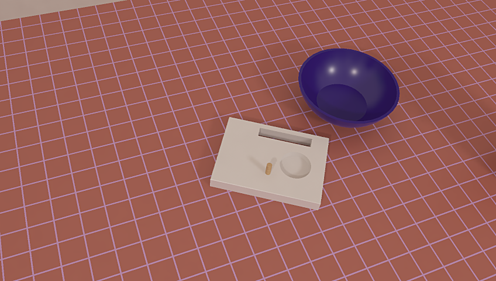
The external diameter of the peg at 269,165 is 0.005 m.
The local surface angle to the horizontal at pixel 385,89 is 59 deg.
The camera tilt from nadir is 37 deg.
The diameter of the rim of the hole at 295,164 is 0.031 m.
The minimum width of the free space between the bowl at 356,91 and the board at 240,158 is 0.015 m.
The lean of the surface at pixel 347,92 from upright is 90 deg.
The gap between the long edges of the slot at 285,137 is 0.011 m.
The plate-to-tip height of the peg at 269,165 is 0.013 m.
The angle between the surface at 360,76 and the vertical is 41 deg.
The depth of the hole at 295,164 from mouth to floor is 0.007 m.
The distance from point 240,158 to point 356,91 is 0.167 m.
